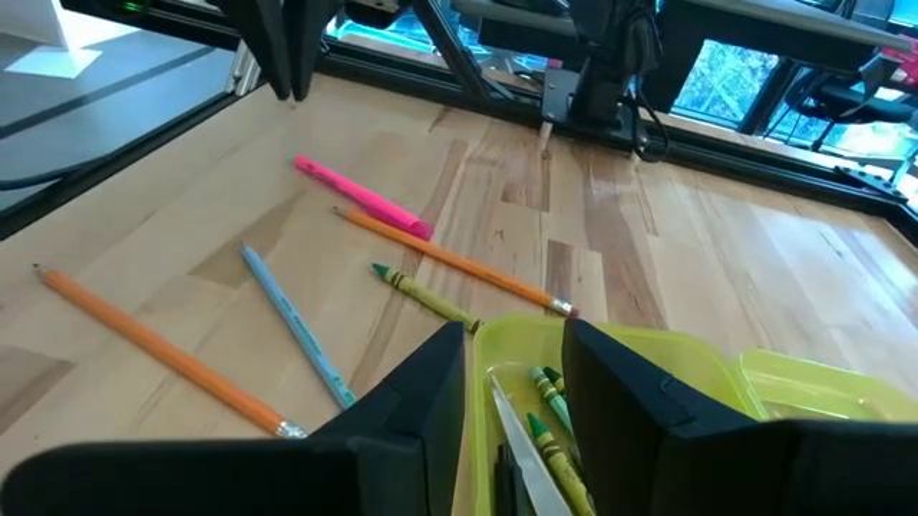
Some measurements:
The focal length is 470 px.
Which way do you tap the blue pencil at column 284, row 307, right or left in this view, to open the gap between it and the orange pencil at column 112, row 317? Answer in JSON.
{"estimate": "right"}
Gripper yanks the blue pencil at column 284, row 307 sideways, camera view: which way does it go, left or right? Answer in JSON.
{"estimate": "right"}
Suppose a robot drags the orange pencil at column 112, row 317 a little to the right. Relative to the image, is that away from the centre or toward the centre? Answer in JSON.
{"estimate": "toward the centre"}
